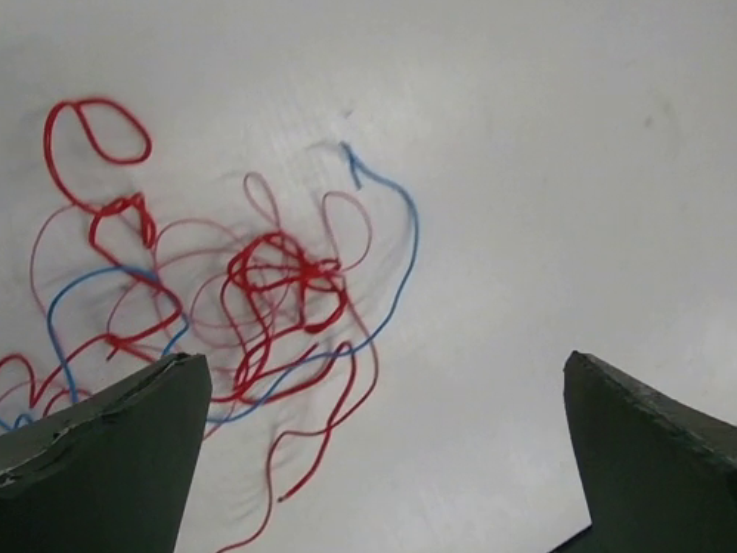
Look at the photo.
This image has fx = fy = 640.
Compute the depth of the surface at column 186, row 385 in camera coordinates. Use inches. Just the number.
5.3
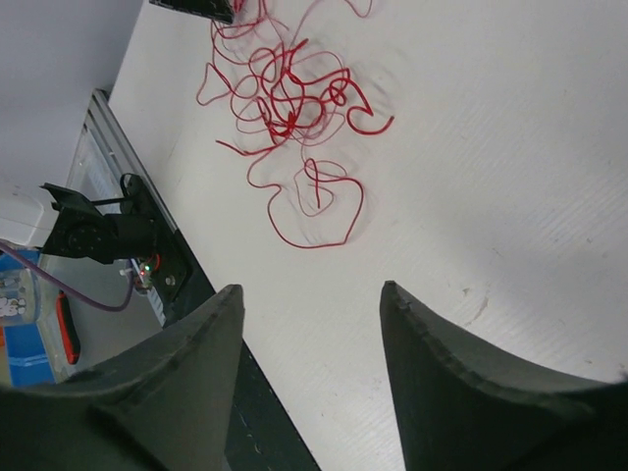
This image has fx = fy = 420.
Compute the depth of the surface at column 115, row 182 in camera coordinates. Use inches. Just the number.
26.8
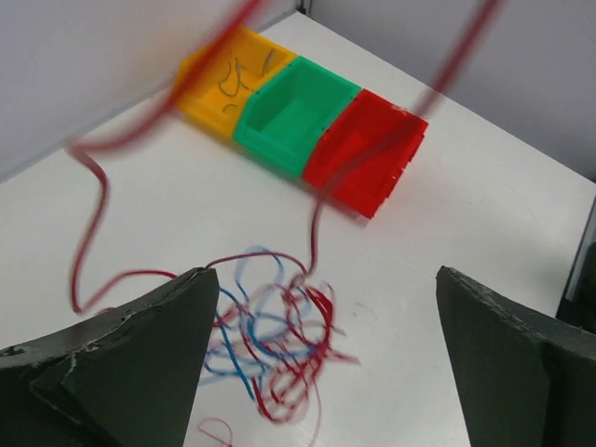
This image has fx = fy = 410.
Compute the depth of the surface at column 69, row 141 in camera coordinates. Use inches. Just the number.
23.7
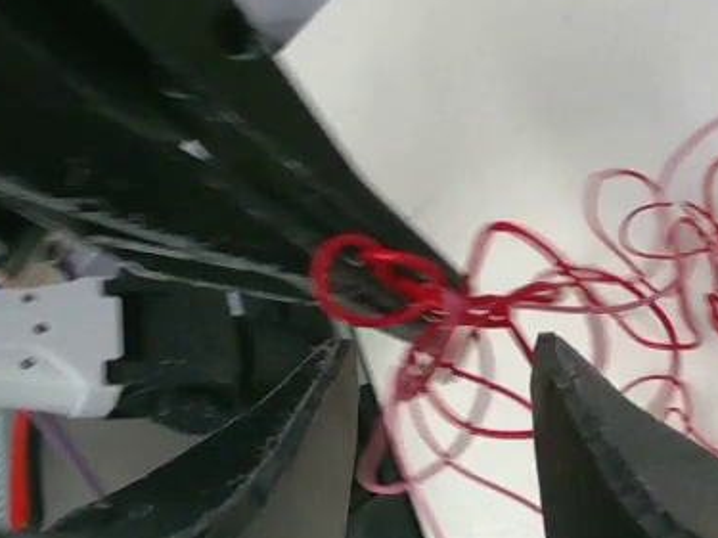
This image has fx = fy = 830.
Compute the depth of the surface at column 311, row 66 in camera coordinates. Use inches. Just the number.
24.8
